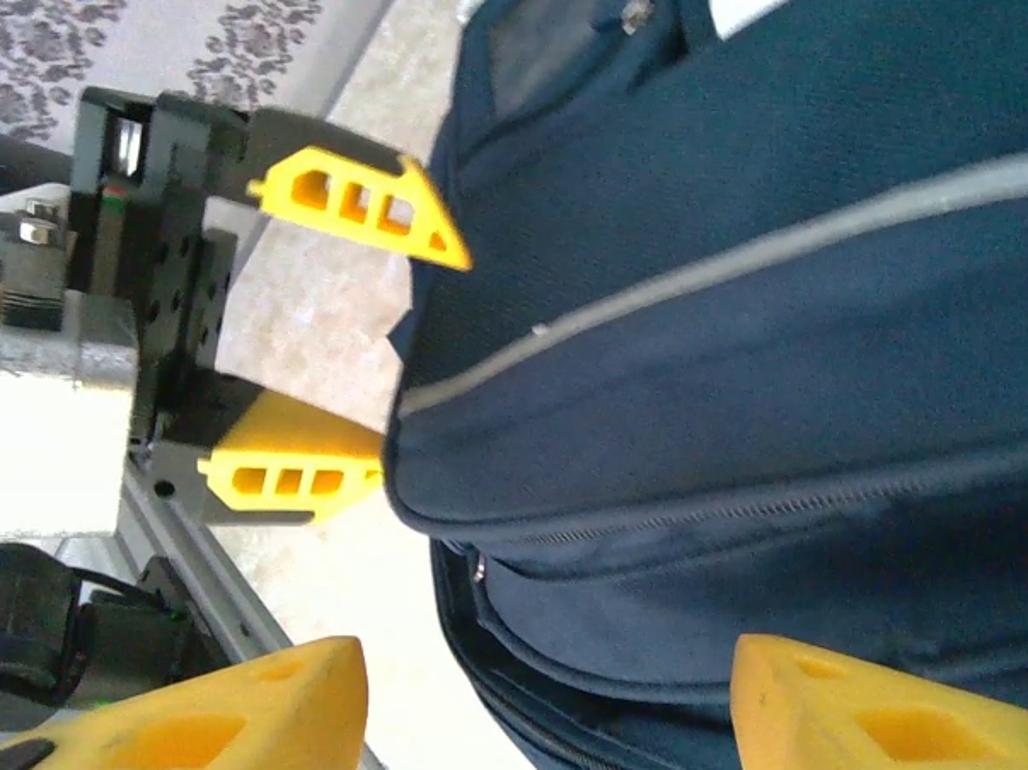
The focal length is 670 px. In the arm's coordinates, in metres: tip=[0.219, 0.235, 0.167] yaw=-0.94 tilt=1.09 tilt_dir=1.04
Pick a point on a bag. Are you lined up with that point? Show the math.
Bag: pixel (752, 379)
Spot straight below the gripper: (698, 696)
Offset right in the image ~ 0.020 m
Offset up in the image ~ 0.065 m
Image right, in the arm's axes = (cos(yaw), sin(yaw)) = (cos(-0.94), sin(-0.94)) = (0.590, -0.808)
Image up, in the arm's axes = (-sin(yaw), cos(yaw)) = (0.808, 0.590)
Move = offset right * image right + offset up * image up = 0.020 * (0.590, -0.808) + 0.065 * (0.808, 0.590) = (0.064, 0.022) m
Target = tip + move = (0.219, 0.235) + (0.064, 0.022) = (0.283, 0.257) m
Length of the move = sqrt(0.064**2 + 0.022**2) = 0.068 m
Lined up (within 0.02 m)? 0.068 >= 0.02, so no
